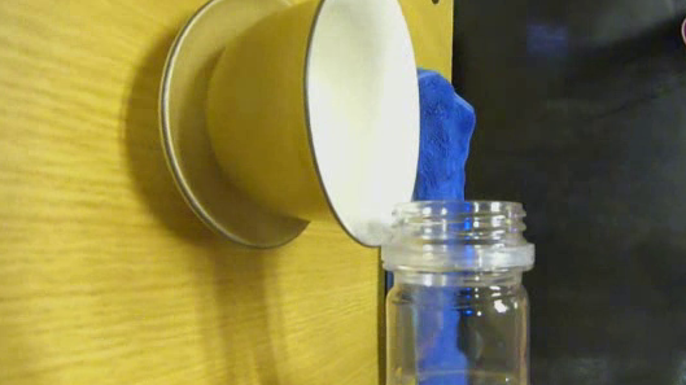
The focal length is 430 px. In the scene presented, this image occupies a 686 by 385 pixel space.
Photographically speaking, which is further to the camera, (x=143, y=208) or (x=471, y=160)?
(x=471, y=160)

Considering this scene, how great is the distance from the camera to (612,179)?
1.375 feet

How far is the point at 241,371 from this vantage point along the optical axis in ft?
0.618

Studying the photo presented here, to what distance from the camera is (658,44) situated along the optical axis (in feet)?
1.331

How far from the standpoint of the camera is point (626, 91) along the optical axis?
0.426 metres

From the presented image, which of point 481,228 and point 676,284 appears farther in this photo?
point 676,284

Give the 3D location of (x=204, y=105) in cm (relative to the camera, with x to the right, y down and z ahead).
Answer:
(-5.8, -3.9, 16.0)

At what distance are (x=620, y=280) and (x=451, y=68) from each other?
0.403m

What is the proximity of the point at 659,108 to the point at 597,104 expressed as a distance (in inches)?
3.30

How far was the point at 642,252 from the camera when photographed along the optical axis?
0.385m

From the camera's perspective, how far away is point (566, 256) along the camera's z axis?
436 millimetres

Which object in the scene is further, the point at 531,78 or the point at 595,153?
the point at 531,78

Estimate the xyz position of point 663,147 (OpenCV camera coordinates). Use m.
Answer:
(0.377, -0.072, 0.389)

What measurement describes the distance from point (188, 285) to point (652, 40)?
597mm

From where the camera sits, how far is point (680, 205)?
367 mm

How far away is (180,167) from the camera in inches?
5.88
